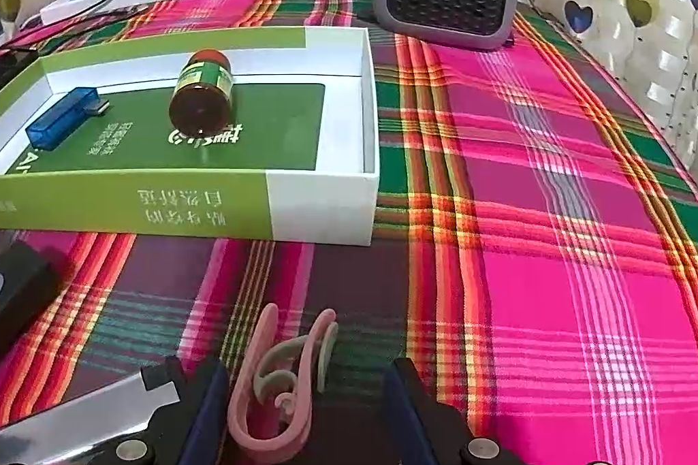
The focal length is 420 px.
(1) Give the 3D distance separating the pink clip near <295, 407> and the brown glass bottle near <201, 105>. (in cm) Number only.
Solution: 15.2
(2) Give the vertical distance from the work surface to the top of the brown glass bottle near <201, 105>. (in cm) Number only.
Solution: 3.4
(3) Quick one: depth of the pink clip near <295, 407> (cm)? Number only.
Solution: 10.5
